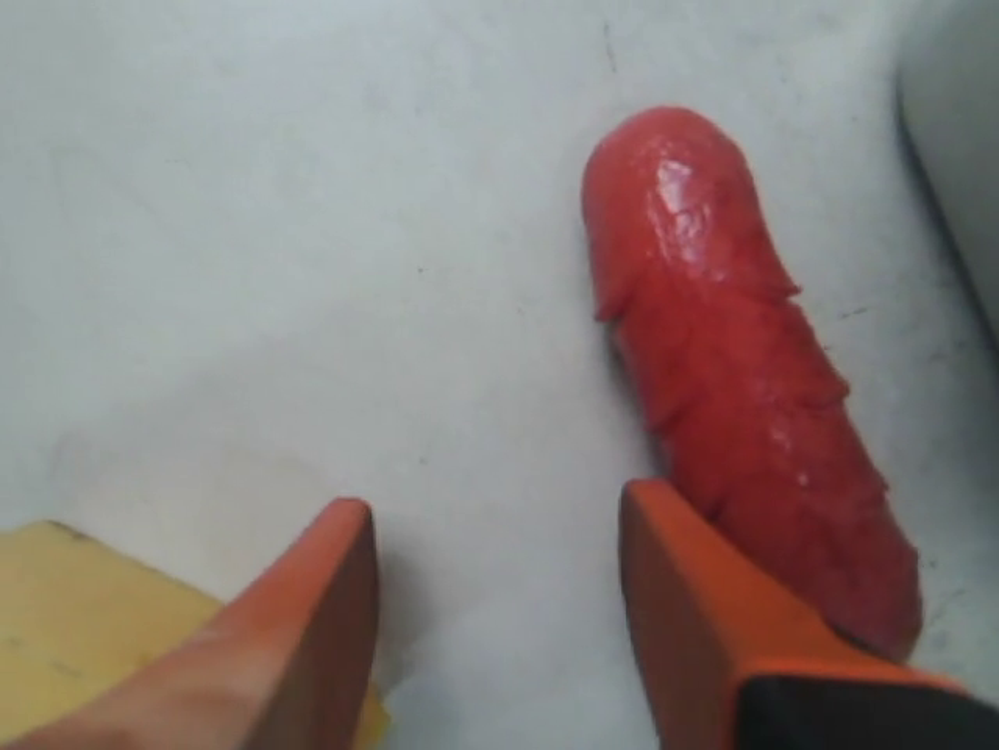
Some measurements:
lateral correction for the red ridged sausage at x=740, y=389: 3.2cm right
